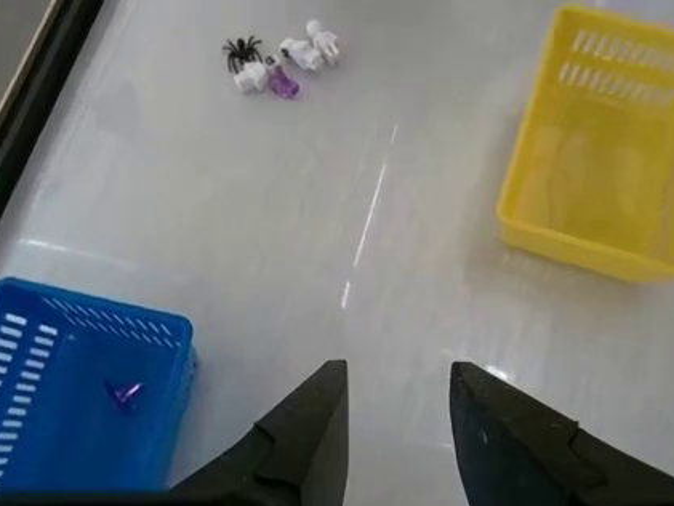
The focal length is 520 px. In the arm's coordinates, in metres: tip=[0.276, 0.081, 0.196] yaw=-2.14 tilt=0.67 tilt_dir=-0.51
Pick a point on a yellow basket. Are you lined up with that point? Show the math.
Yellow basket: pixel (621, 168)
Spot straight below the gripper: (388, 435)
Offset right in the picture ≈ 0.158 m
Offset up in the picture ≈ 0.167 m
Picture right, in the arm's axes = (cos(yaw), sin(yaw)) = (cos(-2.14), sin(-2.14)) = (-0.539, -0.842)
Picture up, in the arm's axes = (-sin(yaw), cos(yaw)) = (0.842, -0.539)
Move = offset right × picture right + offset up × picture up = 0.158 × (-0.539, -0.842) + 0.167 × (0.842, -0.539) = (0.055, -0.223) m
Goal = tip + move = (0.276, 0.081) + (0.055, -0.223) = (0.331, -0.142) m
Length of the move = √(0.055² + (-0.223)²) = 0.230 m
Lined up (within 0.02 m)? 0.230 ≥ 0.02, so no
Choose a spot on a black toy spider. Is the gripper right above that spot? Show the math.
Black toy spider: pixel (240, 50)
Spot straight below the gripper: (388, 435)
Offset right in the picture ≈ -0.100 m
Offset up in the picture ≈ 0.268 m
Picture right, in the arm's axes = (cos(yaw), sin(yaw)) = (cos(-2.14), sin(-2.14)) = (-0.539, -0.842)
Picture up, in the arm's axes = (-sin(yaw), cos(yaw)) = (0.842, -0.539)
Move = offset right × picture right + offset up × picture up = -0.100 × (-0.539, -0.842) + 0.268 × (0.842, -0.539) = (0.280, -0.060) m
Goal = tip + move = (0.276, 0.081) + (0.280, -0.060) = (0.556, 0.021) m
Length of the move = √(0.280² + (-0.060)²) = 0.286 m
Lined up (within 0.02 m)? 0.286 ≥ 0.02, so no
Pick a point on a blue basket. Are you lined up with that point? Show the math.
Blue basket: pixel (37, 429)
Spot straight below the gripper: (388, 435)
Offset right in the picture ≈ -0.206 m
Offset up in the picture ≈ 0.003 m
Picture right, in the arm's axes = (cos(yaw), sin(yaw)) = (cos(-2.14), sin(-2.14)) = (-0.539, -0.842)
Picture up, in the arm's axes = (-sin(yaw), cos(yaw)) = (0.842, -0.539)
Move = offset right × picture right + offset up × picture up = -0.206 × (-0.539, -0.842) + 0.003 × (0.842, -0.539) = (0.114, 0.172) m
Goal = tip + move = (0.276, 0.081) + (0.114, 0.172) = (0.390, 0.253) m
Length of the move = √(0.114² + 0.172²) = 0.206 m
Lined up (within 0.02 m)? 0.206 ≥ 0.02, so no
